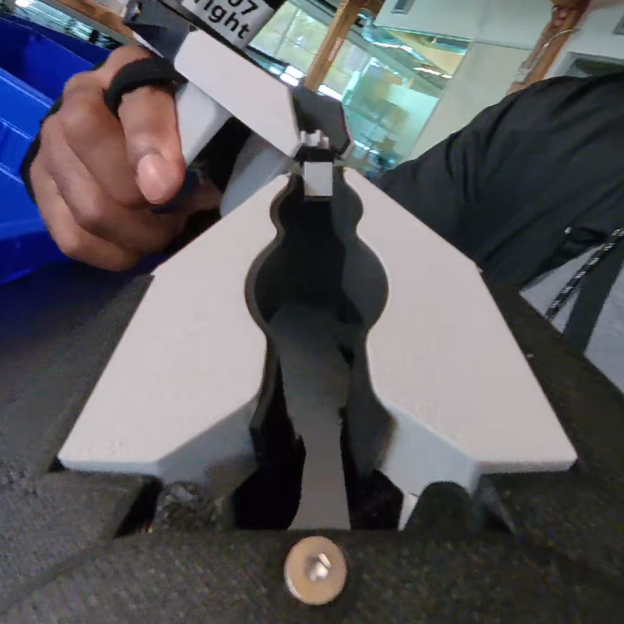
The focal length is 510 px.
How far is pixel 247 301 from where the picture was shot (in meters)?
0.090

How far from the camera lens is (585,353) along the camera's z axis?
1.060ft

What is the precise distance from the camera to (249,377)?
0.256ft

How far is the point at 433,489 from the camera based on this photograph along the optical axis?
0.213 ft

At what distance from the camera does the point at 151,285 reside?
0.305 feet

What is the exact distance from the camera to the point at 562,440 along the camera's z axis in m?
0.070

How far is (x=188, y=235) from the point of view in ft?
0.873

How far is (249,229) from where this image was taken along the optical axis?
10.5 centimetres
